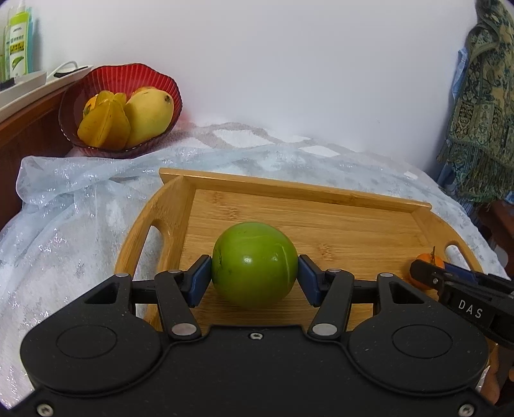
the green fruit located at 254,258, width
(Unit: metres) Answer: 0.049 metres
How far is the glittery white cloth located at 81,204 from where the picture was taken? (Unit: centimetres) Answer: 21.5 centimetres
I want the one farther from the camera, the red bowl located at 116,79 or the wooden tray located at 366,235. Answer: the red bowl
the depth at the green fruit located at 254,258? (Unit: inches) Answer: 4.9 inches
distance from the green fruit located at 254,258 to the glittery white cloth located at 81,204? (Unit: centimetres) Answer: 21.5 centimetres
